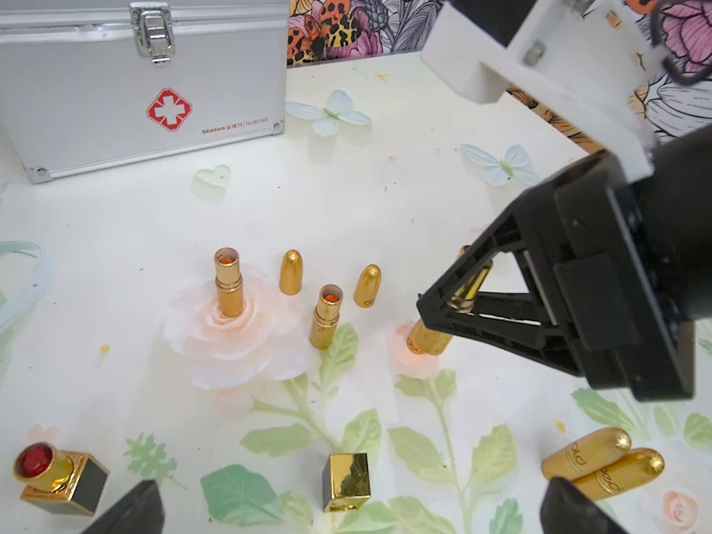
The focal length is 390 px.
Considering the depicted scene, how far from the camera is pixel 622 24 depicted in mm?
134

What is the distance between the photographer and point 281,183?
16.76 inches

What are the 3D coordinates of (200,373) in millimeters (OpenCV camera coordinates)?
(-114, 73, 281)

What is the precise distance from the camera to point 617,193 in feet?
0.357

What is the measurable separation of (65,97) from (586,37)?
0.378 metres

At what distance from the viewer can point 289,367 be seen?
29.7 cm

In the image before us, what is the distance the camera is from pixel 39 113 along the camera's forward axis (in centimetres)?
32.5

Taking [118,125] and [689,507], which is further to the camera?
[118,125]

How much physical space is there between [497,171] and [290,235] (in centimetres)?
30.4

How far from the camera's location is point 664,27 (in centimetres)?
54.0

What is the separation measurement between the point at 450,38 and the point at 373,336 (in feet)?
0.738

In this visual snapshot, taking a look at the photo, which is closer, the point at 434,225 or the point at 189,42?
the point at 189,42

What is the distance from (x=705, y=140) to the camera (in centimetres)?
12.0

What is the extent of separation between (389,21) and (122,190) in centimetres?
53.1

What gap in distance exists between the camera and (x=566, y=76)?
0.462ft

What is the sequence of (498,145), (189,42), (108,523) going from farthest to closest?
1. (498,145)
2. (189,42)
3. (108,523)

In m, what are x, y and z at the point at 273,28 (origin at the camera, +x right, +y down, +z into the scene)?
(-0.080, -0.217, 0.388)

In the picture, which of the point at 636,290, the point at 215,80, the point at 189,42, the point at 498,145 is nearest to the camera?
the point at 636,290

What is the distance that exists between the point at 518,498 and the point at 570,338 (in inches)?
7.53

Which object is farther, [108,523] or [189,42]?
[189,42]

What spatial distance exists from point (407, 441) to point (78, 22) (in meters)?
0.384

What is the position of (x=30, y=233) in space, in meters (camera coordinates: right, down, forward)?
(-0.273, -0.026, 0.327)

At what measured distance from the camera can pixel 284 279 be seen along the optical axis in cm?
33.0
